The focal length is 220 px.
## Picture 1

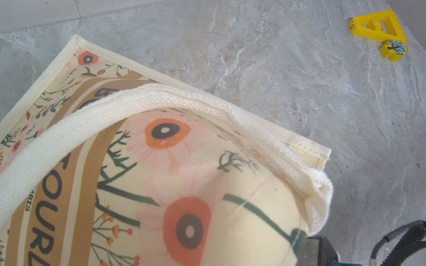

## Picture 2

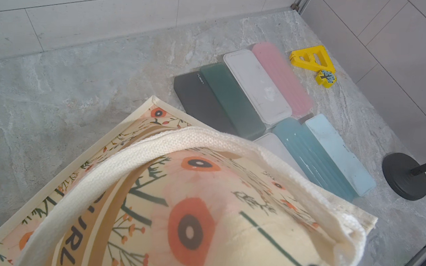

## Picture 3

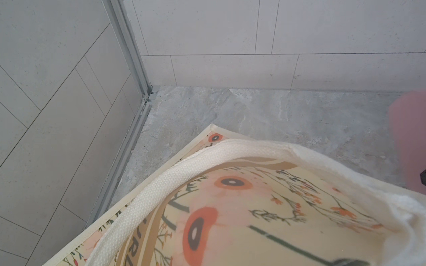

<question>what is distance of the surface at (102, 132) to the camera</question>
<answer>The surface at (102, 132) sits 495 millimetres from the camera.</answer>
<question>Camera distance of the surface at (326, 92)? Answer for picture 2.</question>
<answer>In camera coordinates, the surface at (326, 92) has a depth of 656 millimetres.</answer>
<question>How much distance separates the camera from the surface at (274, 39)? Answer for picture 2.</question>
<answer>The z-distance from the camera to the surface at (274, 39) is 709 millimetres.</answer>
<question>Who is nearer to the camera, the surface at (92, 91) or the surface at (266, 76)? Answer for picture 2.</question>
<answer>Of the surface at (92, 91) and the surface at (266, 76), the shallower in depth is the surface at (92, 91).</answer>
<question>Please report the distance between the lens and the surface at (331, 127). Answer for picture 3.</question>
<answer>From where the picture was taken, the surface at (331, 127) is about 491 millimetres away.</answer>
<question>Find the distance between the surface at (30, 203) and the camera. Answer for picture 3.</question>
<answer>The camera depth at the surface at (30, 203) is 327 millimetres.</answer>
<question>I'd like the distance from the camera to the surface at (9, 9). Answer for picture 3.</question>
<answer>Measured from the camera, the surface at (9, 9) is 313 millimetres away.</answer>
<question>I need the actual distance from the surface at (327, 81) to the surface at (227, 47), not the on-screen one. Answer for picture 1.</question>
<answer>Going straight from the surface at (327, 81) to the surface at (227, 47) covers 226 millimetres.</answer>
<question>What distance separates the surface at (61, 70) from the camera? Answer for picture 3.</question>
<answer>The camera depth at the surface at (61, 70) is 392 millimetres.</answer>
